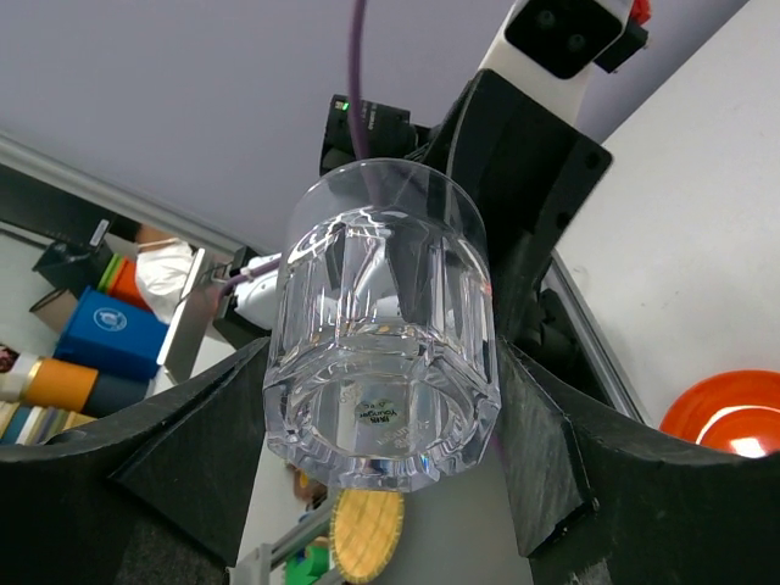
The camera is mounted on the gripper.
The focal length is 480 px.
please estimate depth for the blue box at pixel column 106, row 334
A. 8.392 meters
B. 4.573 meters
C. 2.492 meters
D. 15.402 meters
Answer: C. 2.492 meters
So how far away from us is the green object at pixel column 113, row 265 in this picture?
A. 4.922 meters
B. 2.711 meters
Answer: B. 2.711 meters
